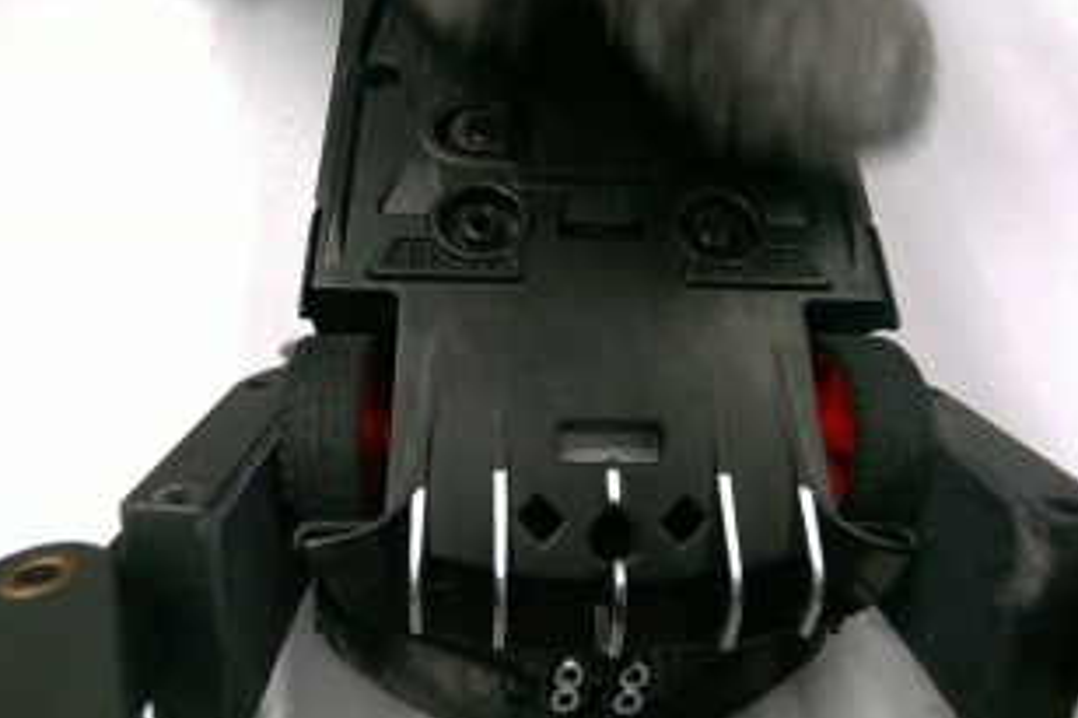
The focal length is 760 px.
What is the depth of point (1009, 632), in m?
0.06
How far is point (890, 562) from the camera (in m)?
0.07
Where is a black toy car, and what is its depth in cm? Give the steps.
Pixel: (603, 460)
Edge pixels: (317, 336), (932, 435)
Apparent size = sqrt((932 - 317)^2 + (435 - 336)^2) = 623 px
Actual size: about 6.0 cm
Distance = focal length * actual size / apparent size = 760 * 6.0 / 623 = 7.3 cm
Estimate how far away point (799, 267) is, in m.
0.08
